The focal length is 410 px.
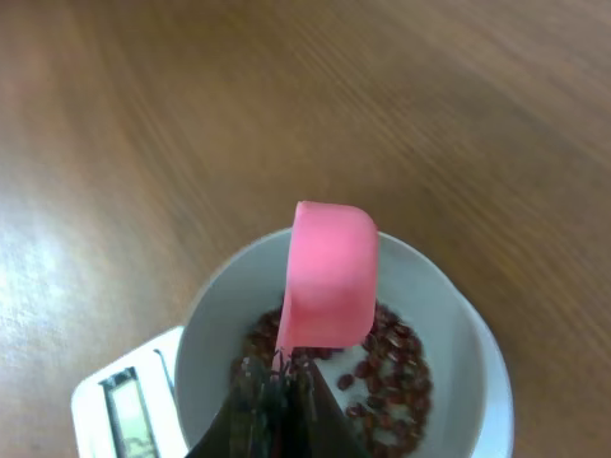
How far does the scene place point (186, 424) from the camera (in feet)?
0.506

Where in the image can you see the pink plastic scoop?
[330, 272]

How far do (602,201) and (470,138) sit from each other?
0.094 metres

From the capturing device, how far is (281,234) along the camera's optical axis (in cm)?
18.9

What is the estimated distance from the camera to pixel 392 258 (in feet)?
0.611

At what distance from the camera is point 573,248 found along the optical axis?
25.8 centimetres

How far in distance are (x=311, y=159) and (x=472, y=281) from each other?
14.7 centimetres

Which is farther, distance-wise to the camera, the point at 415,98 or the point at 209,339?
the point at 415,98

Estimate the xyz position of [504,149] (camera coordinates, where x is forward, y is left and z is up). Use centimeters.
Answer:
(30.3, -14.3, 5.7)

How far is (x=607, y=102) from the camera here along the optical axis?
313 mm

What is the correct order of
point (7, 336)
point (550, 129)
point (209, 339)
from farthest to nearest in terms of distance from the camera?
point (550, 129), point (7, 336), point (209, 339)

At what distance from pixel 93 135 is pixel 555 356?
398 millimetres

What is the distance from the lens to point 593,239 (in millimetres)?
260

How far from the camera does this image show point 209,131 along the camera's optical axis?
1.170 ft

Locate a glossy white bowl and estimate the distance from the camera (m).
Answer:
[463,319], 0.161 m

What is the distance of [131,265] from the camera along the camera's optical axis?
29.7cm

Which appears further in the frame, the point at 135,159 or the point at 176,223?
the point at 135,159

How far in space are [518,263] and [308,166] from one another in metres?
0.159

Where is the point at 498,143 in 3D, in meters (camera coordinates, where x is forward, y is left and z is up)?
(0.307, -0.141, 0.063)
